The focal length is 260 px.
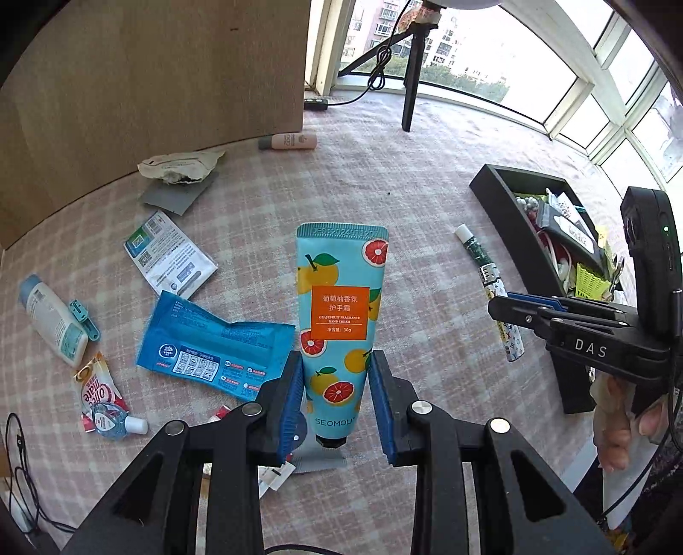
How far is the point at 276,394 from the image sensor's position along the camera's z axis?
88 millimetres

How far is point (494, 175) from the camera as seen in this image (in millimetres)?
302

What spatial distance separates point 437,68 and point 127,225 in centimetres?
68.5

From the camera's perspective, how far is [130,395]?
0.558ft

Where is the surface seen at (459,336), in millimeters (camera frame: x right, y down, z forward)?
(125, 51, 247)

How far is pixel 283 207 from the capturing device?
27.3 cm

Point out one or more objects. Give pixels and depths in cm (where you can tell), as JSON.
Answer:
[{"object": "turquoise hand cream tube", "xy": [342, 299], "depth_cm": 9.9}, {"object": "lighter", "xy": [509, 346], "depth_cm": 17.1}, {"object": "pink checked tablecloth", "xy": [384, 179], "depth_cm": 32.0}, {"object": "wooden board", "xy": [149, 85]}, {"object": "blue wipes pack", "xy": [205, 346], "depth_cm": 19.8}]

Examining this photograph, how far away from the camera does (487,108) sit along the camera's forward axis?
52.2 cm

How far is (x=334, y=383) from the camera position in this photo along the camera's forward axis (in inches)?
4.35

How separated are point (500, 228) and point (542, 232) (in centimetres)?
7.5

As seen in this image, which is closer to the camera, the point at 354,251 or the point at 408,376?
the point at 354,251

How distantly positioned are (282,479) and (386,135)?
46.1 centimetres

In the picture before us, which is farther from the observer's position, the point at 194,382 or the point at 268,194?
the point at 268,194

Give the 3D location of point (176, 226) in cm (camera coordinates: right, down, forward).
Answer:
(-17.4, -6.4, 24.3)

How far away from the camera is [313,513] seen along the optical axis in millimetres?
161

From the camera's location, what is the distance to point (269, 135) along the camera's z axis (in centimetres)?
32.1

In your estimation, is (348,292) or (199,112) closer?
(348,292)

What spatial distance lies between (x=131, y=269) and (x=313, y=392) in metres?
0.24
